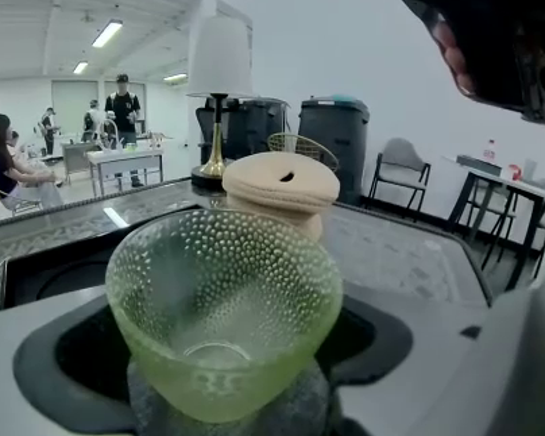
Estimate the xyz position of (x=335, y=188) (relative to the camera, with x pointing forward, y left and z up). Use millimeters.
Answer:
(280, -86, 38)

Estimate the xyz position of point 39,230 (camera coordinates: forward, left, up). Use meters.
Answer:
(0.178, 0.332, -0.035)

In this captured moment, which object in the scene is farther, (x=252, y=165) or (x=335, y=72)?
(x=335, y=72)

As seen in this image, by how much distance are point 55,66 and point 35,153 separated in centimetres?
332.6

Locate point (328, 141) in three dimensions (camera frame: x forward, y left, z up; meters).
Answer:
(1.625, -0.477, 0.610)

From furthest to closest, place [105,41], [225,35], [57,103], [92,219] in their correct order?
[57,103], [105,41], [225,35], [92,219]

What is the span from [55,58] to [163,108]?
10.134ft

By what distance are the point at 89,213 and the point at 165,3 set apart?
337.5 centimetres

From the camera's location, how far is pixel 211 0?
4.764 ft

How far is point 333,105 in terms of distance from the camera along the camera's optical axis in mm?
1461

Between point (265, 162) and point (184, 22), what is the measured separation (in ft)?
11.47

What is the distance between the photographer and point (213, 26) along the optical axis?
294 millimetres

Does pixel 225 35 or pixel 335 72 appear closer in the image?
pixel 225 35

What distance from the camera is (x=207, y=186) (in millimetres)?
447

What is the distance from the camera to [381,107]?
78.65 inches

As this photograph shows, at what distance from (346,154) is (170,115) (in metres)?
5.31

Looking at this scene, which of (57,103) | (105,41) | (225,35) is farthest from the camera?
(57,103)

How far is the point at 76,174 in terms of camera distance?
2.77m

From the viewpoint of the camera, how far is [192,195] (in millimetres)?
396

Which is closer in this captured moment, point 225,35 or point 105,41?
point 225,35

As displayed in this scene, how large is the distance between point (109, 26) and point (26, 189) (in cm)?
249.2

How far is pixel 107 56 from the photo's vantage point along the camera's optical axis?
8.521 feet

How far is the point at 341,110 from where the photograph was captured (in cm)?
147.1
